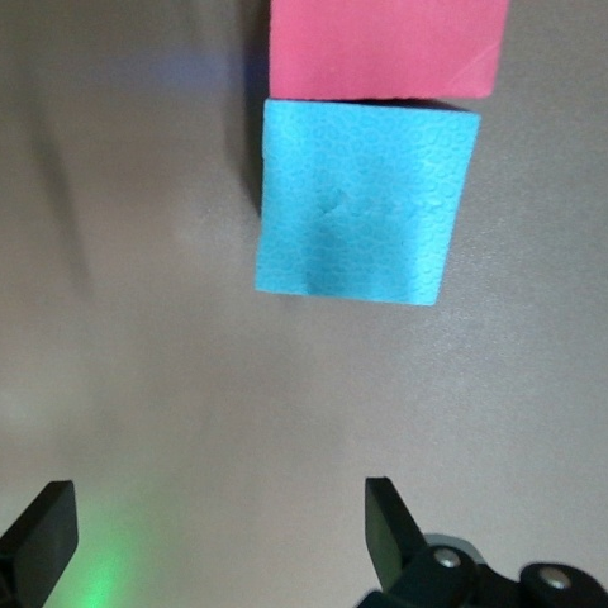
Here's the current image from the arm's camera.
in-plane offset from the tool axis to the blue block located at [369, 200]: 4.4 cm right, 9.2 cm up.
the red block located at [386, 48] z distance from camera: 12.5 cm.
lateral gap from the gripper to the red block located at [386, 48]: 4.5 cm right.
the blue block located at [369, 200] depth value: 14.3 cm.
